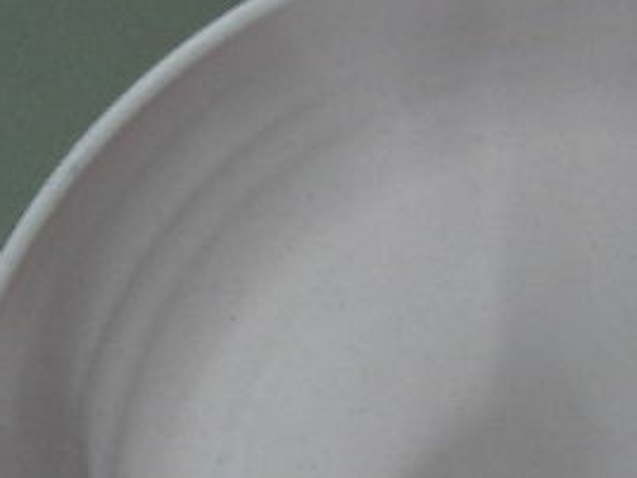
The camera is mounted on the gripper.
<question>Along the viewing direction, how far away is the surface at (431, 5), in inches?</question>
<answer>Roughly 6.6 in from the viewpoint.</answer>
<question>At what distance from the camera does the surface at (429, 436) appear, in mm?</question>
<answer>It's roughly 187 mm from the lens.</answer>
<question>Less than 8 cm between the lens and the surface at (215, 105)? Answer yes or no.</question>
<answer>No</answer>
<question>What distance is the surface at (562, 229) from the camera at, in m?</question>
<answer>The camera is 0.181 m from the surface at (562, 229).</answer>
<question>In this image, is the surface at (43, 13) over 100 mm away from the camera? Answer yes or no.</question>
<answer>Yes</answer>
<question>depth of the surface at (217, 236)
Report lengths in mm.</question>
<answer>It's roughly 185 mm from the lens.</answer>
